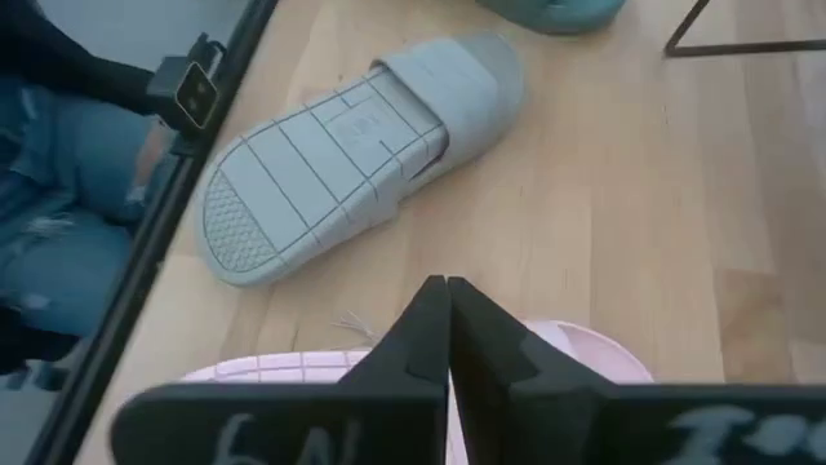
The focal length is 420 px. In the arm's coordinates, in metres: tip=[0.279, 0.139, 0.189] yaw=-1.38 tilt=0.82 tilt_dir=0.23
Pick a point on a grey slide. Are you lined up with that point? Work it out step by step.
Grey slide: at (349, 141)
Going straight down, the gripper lands at: (438, 388)
Gap right in the image ≈ -0.061 m
Gap up in the image ≈ 0.159 m
Image right, in the arm's axes = (cos(yaw), sin(yaw)) = (cos(-1.38), sin(-1.38)) = (0.190, -0.982)
Image up, in the arm's axes = (-sin(yaw), cos(yaw)) = (0.982, 0.190)
Move = gap right × image right + gap up × image up = -0.061 × (0.190, -0.982) + 0.159 × (0.982, 0.190) = (0.145, 0.090) m
Goal = tip + move = (0.279, 0.139) + (0.145, 0.090) = (0.424, 0.229) m
Distance to move = √(0.145² + 0.090²) = 0.171 m
Lined up (within 0.02 m)? 0.171 ≥ 0.02, so no
